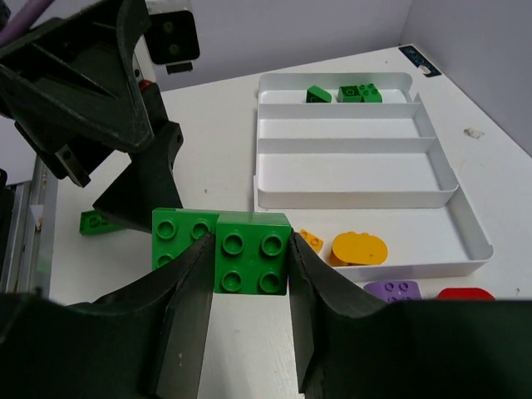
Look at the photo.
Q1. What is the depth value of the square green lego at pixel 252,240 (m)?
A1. Close to 0.138 metres.

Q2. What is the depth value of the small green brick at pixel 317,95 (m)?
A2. Close to 0.535 metres.

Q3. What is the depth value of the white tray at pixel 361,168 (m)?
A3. Close to 0.481 metres.

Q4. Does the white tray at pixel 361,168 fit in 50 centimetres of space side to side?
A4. yes

